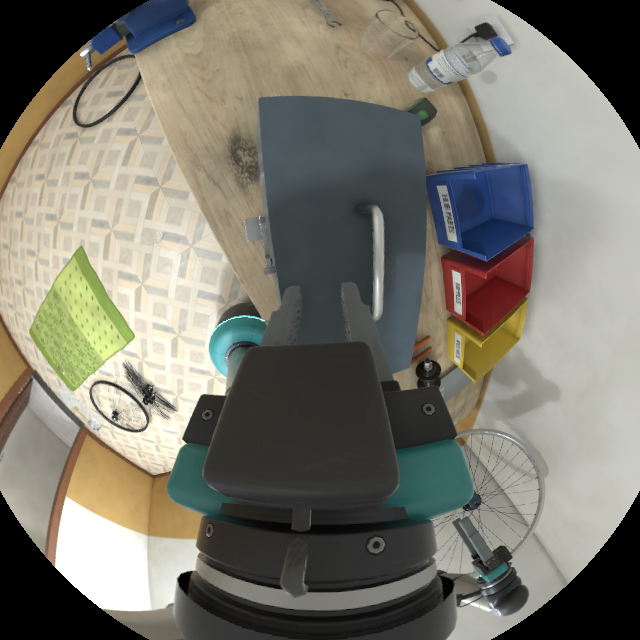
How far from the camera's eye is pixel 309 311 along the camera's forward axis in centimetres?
23.3

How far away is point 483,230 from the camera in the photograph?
0.359 meters

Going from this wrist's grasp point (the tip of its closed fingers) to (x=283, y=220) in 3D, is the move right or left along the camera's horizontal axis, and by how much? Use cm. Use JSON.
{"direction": "left", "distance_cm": 3.5}

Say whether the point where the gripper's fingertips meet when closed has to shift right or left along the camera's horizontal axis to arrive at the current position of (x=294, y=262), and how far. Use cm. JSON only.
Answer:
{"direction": "left", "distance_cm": 2.6}

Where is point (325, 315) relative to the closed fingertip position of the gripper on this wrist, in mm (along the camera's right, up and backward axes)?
(5, -15, -73)

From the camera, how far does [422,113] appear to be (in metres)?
0.201

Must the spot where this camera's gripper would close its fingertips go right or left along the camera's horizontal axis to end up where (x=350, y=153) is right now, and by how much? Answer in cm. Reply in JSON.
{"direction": "right", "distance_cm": 2.8}

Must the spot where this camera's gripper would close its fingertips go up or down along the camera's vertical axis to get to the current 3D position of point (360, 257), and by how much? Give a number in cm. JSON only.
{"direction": "up", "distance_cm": 4.5}

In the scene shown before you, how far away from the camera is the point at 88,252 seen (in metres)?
0.750

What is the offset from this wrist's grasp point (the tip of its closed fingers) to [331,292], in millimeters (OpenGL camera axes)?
(11, 9, -62)

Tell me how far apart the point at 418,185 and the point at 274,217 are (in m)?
0.165

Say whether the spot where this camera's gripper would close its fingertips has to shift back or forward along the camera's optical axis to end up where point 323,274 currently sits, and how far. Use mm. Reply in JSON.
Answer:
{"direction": "forward", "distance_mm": 51}

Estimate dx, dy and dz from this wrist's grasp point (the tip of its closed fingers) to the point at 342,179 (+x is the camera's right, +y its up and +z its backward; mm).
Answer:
(20, 114, -11)

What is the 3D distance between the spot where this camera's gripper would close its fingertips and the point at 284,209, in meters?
0.088

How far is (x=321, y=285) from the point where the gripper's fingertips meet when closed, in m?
0.058

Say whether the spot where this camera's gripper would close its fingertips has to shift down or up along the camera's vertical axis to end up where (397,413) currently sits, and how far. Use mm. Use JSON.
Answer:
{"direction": "down", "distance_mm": 47}

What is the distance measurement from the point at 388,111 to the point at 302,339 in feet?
0.917

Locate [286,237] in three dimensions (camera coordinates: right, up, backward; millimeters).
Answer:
(-31, 77, -192)

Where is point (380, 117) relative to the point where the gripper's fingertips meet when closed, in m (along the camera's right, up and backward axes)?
(0.062, 0.192, 0.015)

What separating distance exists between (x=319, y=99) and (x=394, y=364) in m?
0.348
